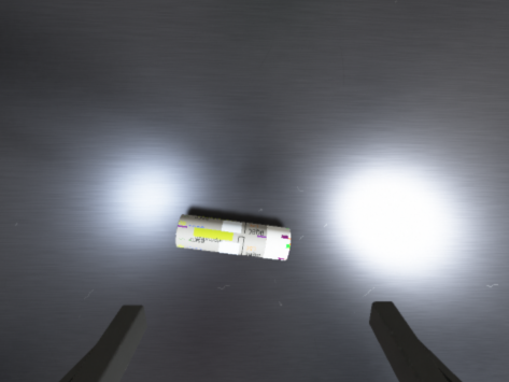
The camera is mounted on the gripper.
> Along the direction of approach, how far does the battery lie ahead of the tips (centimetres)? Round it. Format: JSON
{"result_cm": 8}
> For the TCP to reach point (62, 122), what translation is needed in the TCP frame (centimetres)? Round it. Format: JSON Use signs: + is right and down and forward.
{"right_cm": -12, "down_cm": -6, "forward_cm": 10}
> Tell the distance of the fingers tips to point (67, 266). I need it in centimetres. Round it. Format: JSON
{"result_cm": 17}
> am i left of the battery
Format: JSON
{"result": false}
